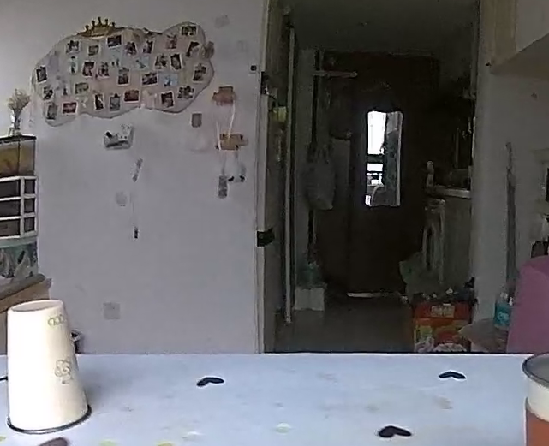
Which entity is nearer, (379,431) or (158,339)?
(379,431)

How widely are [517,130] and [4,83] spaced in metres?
2.47

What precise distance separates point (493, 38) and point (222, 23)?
121.7 centimetres

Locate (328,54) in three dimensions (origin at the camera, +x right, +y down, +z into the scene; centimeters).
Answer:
(35.0, -128.5, 475.7)

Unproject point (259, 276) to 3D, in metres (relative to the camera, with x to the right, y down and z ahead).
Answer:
(-0.072, 0.246, 3.013)

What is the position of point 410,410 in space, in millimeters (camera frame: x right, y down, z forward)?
(120, 166, 543)

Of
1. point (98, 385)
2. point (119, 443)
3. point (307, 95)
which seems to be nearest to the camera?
point (119, 443)

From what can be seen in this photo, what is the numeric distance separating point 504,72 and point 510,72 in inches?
1.54

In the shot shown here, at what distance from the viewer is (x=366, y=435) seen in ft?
1.61

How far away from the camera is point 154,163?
2.98 m

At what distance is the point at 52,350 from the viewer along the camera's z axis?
53.2 centimetres

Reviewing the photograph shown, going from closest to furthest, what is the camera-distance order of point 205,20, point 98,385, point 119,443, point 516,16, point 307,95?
point 119,443, point 98,385, point 516,16, point 205,20, point 307,95

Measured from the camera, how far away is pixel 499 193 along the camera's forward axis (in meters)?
2.77

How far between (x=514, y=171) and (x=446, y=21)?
1.38 m

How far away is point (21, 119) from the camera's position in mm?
3020

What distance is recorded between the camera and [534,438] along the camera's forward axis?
1.050ft

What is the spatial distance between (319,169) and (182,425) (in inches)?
163.04

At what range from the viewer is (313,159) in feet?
15.21

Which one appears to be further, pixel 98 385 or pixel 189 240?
pixel 189 240

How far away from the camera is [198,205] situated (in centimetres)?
298.0

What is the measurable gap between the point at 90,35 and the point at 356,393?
280.7cm

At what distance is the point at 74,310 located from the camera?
304.8 cm

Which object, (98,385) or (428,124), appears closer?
(98,385)
